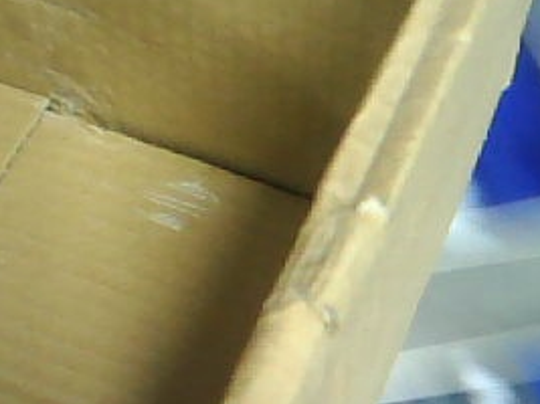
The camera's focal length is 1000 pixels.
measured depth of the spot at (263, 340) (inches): 4.4
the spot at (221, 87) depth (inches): 13.1
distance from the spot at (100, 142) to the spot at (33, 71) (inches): 1.4
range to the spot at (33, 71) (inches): 14.6
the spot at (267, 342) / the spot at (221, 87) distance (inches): 9.0
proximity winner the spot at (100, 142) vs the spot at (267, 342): spot at (267, 342)
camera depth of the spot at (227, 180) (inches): 14.3
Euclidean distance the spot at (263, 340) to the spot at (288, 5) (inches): 7.8
